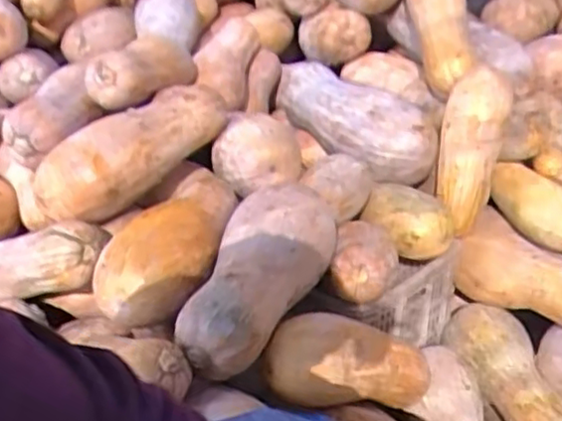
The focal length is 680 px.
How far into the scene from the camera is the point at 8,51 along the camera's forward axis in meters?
1.39

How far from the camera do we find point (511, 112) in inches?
53.34

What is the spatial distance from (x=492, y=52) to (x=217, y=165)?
2.311ft

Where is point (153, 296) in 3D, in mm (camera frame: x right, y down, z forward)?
(-177, 120, 958)

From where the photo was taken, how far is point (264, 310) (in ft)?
3.07

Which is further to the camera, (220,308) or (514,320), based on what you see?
(514,320)

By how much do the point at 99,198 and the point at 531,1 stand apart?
1158 millimetres

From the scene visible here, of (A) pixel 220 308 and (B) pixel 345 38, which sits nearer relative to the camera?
(A) pixel 220 308

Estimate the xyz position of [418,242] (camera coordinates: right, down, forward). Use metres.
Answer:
(0.250, 0.059, 1.233)

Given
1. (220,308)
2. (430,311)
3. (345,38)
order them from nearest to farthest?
1. (220,308)
2. (430,311)
3. (345,38)

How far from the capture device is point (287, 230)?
3.274 feet

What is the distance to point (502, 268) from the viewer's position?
1.25 metres

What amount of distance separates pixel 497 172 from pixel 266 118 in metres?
0.55

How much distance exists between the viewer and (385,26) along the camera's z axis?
1.61 metres

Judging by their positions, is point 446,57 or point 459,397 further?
point 446,57

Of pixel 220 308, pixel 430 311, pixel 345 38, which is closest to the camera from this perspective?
pixel 220 308

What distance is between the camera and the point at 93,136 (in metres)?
1.11

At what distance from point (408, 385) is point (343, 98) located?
23.76 inches

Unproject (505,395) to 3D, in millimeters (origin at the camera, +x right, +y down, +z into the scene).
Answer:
(389, 321, 1161)

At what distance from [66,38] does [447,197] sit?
37.18 inches

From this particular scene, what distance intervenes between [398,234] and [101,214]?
0.52m

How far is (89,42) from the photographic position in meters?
1.61

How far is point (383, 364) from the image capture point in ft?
3.28
